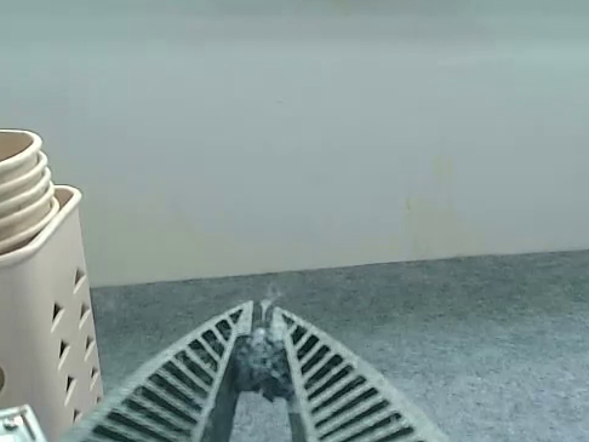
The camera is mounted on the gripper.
the pale wall at (379,104)-point (415,435) closer to camera: point (415,435)
point (308,211) camera depth: 486mm
distance to point (429,252) minus distance to point (7,234): 349mm
less depth (point (12,366) vs point (337,217)): point (12,366)
